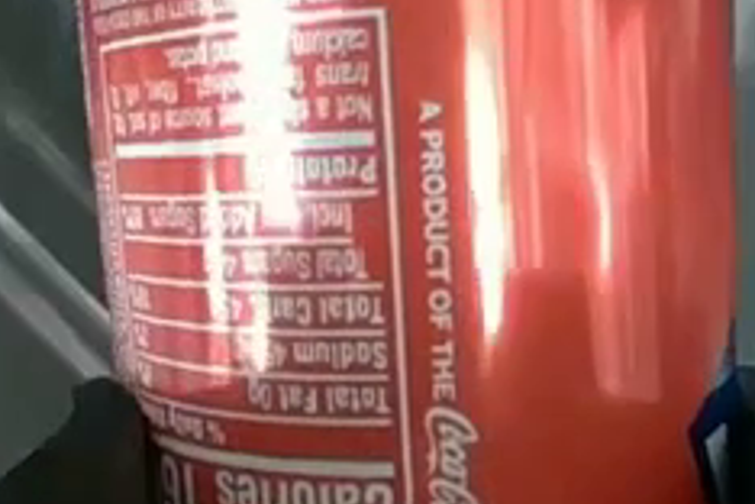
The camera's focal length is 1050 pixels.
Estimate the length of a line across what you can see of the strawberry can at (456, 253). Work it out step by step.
Real size ~ 5.2 cm
Edges: (103, 257), (729, 251)
Size in the image = sqrt((729 - 103)**2 + (257 - 251)**2) = 626 px
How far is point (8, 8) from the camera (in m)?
0.22
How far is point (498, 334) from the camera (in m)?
0.08
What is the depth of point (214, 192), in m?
0.08
